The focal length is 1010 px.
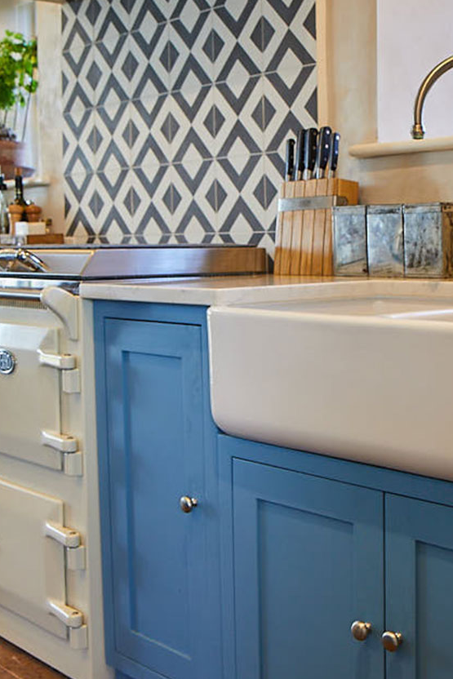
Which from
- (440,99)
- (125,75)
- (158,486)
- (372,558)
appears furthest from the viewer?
(125,75)

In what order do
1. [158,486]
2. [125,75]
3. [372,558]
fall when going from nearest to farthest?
[372,558] → [158,486] → [125,75]

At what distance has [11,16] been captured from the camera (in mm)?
4378

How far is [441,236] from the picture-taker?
2.16 m

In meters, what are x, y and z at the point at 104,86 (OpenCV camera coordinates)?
(-0.40, -0.84, 3.35)

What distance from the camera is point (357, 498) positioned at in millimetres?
1545

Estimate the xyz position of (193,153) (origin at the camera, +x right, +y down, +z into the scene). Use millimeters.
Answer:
(-98, -551, 2987)

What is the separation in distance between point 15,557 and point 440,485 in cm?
132

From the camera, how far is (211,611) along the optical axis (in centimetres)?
188

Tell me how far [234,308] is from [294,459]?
0.28 metres

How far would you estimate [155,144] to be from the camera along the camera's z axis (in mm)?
3135

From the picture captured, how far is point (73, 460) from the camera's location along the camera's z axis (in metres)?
2.18

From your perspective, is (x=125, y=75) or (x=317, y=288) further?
(x=125, y=75)

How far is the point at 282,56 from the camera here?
2.66 metres

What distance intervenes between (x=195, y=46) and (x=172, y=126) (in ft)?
0.82

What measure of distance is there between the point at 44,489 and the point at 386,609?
103 cm

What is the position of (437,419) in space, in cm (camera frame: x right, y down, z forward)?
(28, 11, 134)

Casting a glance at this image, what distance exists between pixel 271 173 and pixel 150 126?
590 mm

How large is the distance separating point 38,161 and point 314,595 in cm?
273

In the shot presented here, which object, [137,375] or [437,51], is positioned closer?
[137,375]

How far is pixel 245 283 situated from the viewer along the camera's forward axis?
2.10 m

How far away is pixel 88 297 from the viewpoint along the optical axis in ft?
7.01

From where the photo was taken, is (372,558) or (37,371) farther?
(37,371)
